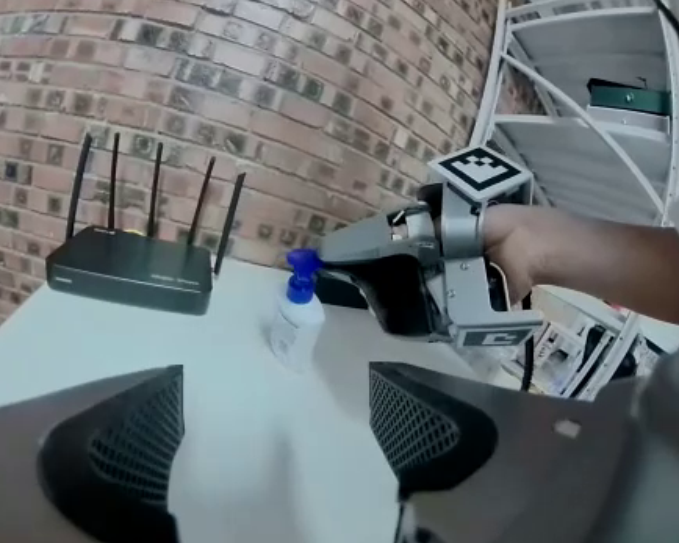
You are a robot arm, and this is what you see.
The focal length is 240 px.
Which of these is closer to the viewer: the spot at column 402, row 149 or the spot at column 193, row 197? spot at column 193, row 197
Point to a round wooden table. Not found
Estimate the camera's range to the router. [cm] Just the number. 23.3
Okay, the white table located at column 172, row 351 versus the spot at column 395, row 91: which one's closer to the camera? white table located at column 172, row 351
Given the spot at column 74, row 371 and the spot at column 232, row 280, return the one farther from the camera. spot at column 232, row 280
